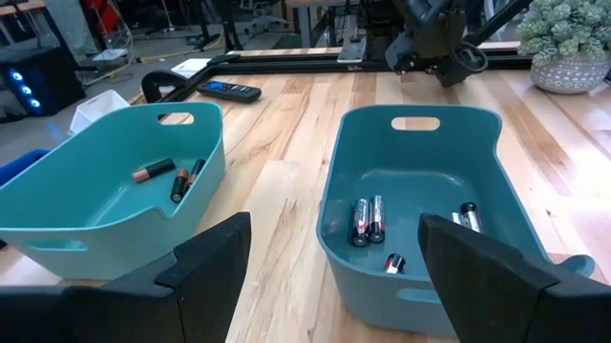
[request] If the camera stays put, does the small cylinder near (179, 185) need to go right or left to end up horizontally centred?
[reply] right
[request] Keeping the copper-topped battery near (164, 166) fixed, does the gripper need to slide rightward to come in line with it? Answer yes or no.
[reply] no
